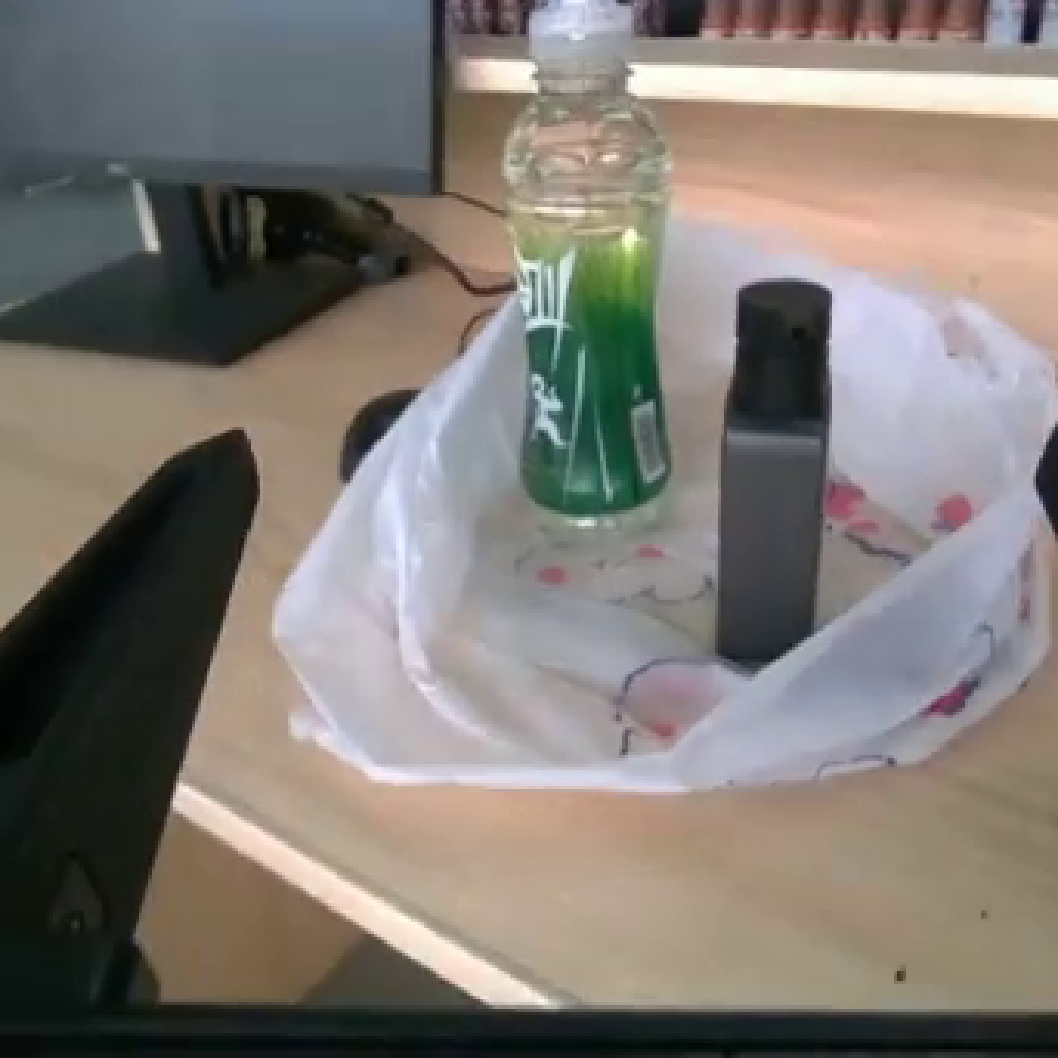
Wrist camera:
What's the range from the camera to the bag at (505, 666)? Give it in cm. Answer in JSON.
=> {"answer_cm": 37.3}
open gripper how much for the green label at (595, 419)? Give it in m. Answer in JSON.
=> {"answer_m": 0.054}
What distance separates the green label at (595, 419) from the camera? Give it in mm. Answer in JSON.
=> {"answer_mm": 441}
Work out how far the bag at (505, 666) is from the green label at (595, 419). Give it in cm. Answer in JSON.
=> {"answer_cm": 12.2}
